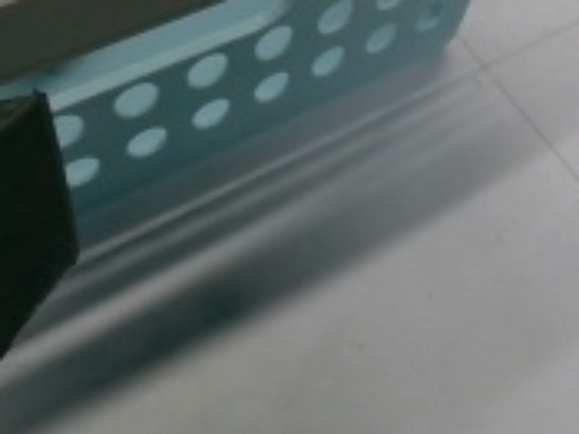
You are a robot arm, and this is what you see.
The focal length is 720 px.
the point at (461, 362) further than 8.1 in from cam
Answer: no
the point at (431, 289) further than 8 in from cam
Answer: no
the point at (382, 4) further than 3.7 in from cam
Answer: yes
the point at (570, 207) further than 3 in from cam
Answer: yes
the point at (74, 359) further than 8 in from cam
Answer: no
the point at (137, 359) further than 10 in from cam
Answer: no
